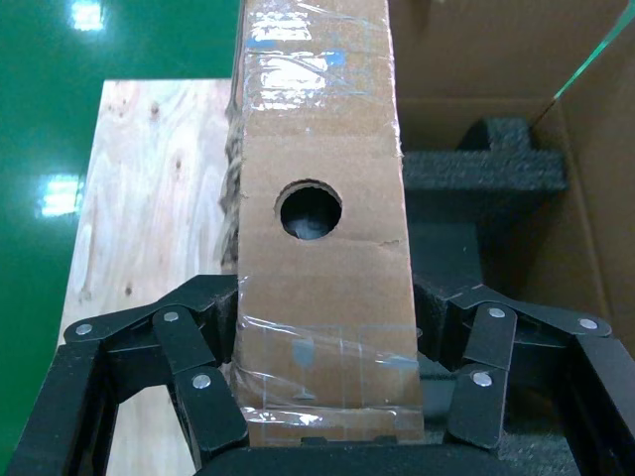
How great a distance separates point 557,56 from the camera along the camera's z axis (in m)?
0.378

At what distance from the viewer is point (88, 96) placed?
480mm

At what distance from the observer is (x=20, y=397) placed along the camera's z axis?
40.2 centimetres

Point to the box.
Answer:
(321, 248)

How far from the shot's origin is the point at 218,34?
1.649 feet
